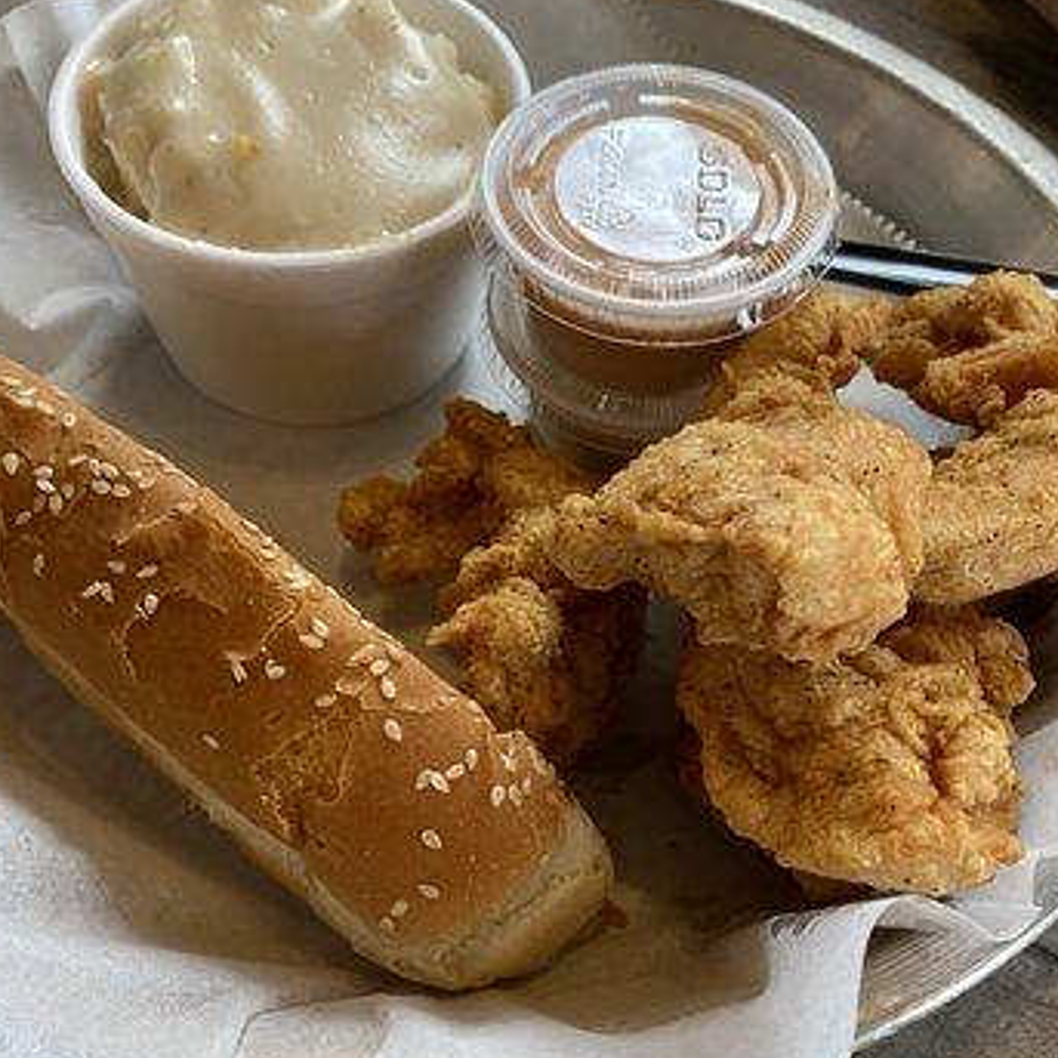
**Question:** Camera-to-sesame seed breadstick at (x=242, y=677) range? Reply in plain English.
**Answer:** Roughly 470 mm from the viewpoint.

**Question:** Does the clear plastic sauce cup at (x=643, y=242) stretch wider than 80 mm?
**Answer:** No

